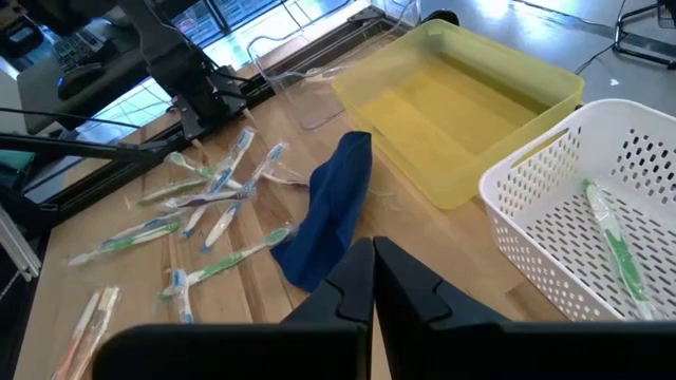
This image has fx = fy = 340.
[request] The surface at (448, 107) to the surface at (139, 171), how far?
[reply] approx. 544 mm
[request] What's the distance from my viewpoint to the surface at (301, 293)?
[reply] approx. 363 mm
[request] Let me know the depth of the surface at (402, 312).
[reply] approx. 71 mm
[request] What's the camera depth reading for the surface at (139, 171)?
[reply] approx. 619 mm
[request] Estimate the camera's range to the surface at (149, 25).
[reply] approx. 521 mm
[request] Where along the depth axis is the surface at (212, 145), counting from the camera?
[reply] approx. 600 mm
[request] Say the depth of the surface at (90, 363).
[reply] approx. 392 mm
